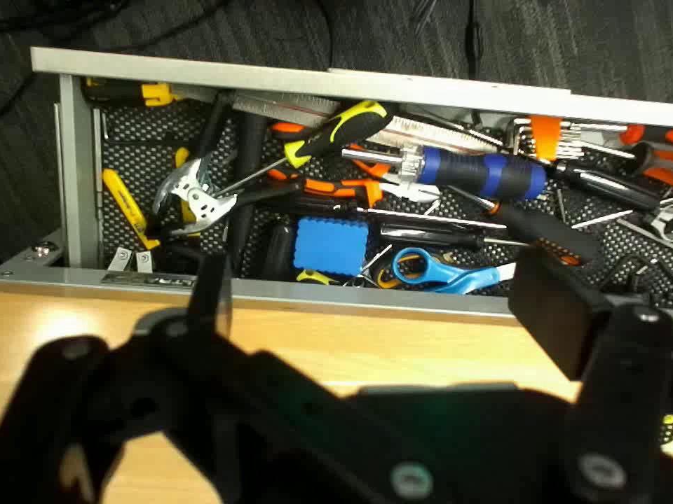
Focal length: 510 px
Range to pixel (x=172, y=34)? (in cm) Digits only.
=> 118.8
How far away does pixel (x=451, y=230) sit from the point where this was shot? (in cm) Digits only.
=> 50.4
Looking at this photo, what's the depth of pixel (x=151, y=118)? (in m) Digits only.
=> 0.461
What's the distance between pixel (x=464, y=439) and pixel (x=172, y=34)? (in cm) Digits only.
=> 129.7
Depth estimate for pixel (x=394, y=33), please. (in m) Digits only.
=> 1.228
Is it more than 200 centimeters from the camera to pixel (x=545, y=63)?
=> No.
